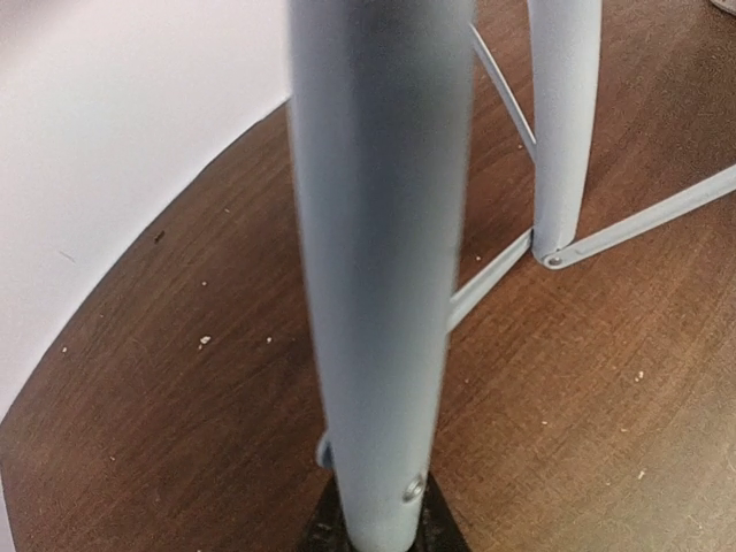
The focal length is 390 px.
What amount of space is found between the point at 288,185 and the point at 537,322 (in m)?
0.211

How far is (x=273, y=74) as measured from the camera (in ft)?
1.171

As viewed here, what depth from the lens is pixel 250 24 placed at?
1.013ft

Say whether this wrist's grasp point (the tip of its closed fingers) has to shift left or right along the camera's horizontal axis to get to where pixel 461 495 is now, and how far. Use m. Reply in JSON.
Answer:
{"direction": "right", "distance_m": 0.038}

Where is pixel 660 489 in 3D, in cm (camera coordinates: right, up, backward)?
(13.2, -9.4, -13.0)

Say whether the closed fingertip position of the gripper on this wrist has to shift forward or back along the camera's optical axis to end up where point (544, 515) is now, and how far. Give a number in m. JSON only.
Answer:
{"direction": "forward", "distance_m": 0.052}

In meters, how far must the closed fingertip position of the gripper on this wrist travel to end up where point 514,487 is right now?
0.097

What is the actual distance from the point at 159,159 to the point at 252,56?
140mm

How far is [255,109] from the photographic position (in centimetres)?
36.7

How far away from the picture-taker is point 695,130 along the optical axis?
0.204 metres

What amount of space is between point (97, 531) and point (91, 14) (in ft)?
1.387

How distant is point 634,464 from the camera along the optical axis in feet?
0.462

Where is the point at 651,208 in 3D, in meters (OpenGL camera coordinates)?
(0.167, 0.048, -0.193)

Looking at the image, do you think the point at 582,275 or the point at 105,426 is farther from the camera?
the point at 105,426

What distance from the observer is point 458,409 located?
18.1cm

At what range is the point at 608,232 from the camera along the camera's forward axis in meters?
0.196

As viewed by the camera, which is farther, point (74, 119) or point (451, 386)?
point (74, 119)

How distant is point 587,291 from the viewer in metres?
0.186

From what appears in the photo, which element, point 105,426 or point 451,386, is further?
point 105,426

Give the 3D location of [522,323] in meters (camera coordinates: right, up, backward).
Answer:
(0.075, -0.019, -0.190)

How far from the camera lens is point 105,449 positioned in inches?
9.29

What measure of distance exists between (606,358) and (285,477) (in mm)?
179

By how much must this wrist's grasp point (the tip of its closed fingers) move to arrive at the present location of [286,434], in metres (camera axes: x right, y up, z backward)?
(-0.052, -0.029, -0.108)

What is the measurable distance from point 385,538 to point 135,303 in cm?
31.9

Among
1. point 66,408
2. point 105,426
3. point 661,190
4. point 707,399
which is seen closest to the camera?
point 707,399

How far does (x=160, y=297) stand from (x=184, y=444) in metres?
0.129

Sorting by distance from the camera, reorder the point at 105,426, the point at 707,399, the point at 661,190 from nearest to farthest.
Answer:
the point at 707,399 < the point at 661,190 < the point at 105,426
